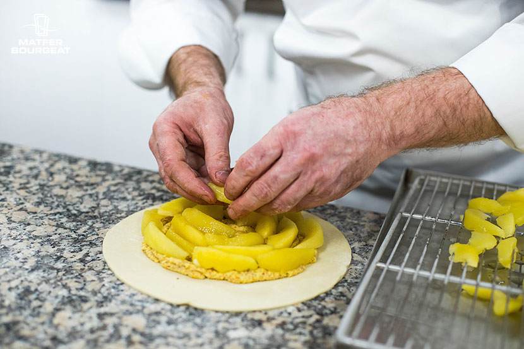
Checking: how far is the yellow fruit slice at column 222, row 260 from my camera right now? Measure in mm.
805 mm
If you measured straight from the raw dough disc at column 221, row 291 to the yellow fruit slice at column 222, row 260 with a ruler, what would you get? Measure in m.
0.035 m
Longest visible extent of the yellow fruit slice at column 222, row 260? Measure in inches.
2.7 in
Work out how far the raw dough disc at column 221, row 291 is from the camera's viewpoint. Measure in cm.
78.7 cm
